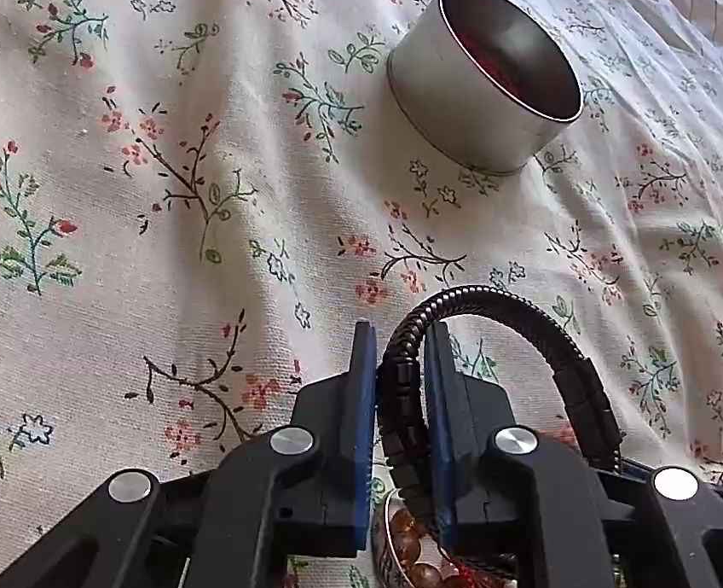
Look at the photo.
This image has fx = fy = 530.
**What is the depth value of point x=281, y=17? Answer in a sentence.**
The depth is 22.1 cm.

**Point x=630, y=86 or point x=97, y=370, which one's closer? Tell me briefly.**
Should be point x=97, y=370.

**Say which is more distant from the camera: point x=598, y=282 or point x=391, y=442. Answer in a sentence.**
That would be point x=598, y=282.

